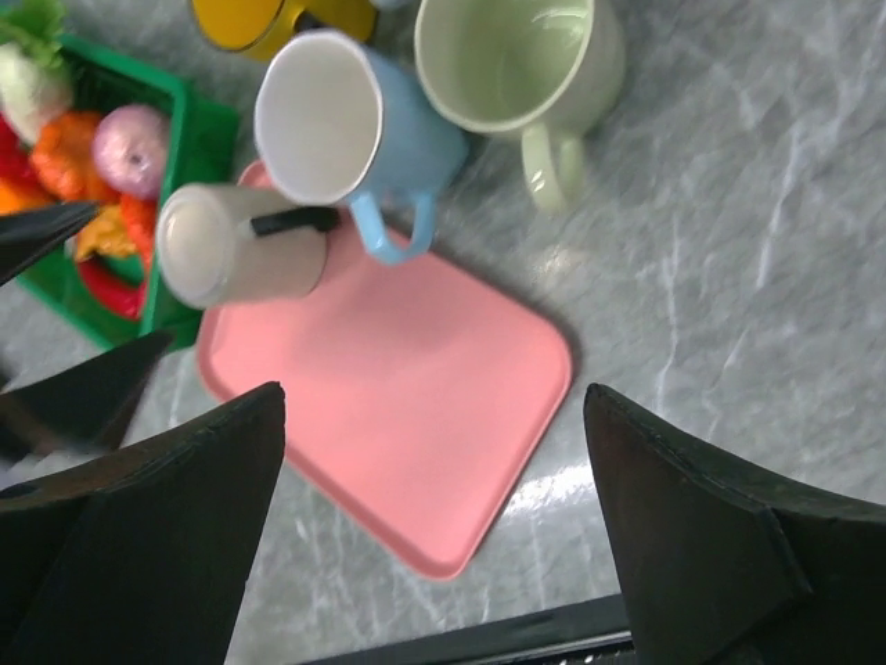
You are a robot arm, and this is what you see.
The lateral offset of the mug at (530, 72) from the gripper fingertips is 2.0 in to the right.
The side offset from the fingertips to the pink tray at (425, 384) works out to 0.6 in to the left.
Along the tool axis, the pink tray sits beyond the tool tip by 5.5 in.
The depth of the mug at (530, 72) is 12.8 in.
